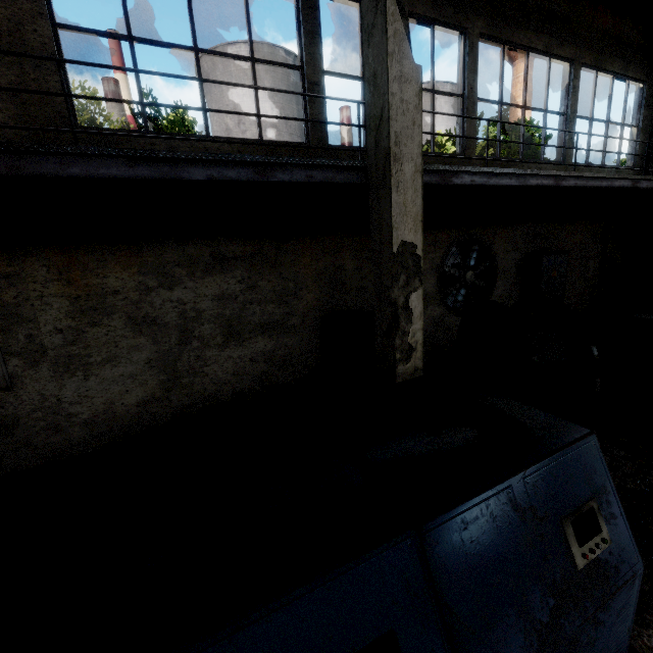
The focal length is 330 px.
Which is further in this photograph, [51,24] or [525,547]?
[51,24]

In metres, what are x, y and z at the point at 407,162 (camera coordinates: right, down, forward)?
(0.94, -1.89, 3.77)

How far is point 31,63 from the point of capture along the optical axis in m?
4.40

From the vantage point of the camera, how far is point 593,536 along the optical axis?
184cm

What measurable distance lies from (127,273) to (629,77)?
15.5 meters

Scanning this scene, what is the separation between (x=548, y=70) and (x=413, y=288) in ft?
30.4

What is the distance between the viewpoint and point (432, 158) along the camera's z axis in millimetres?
7527

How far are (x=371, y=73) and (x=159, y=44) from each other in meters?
3.66

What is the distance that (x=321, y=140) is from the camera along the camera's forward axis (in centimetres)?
632

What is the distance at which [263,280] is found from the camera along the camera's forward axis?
20.7 feet

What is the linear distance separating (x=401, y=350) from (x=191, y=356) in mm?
3852

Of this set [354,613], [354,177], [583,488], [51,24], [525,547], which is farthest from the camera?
[51,24]

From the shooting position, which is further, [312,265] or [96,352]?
[312,265]

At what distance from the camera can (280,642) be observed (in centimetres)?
111

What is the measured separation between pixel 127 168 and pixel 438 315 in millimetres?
7292

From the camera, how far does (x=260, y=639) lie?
1095mm

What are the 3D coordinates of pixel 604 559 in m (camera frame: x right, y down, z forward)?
(1.58, 1.33, 1.86)

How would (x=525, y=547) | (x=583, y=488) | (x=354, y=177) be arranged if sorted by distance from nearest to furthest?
1. (x=525, y=547)
2. (x=583, y=488)
3. (x=354, y=177)

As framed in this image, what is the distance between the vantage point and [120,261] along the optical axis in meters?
5.24

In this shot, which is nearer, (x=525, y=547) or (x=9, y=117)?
(x=525, y=547)

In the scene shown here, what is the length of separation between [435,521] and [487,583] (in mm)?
399

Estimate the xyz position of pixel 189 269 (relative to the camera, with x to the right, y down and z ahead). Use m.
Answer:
(-2.40, -0.99, 5.70)

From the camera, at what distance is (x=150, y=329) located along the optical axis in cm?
559
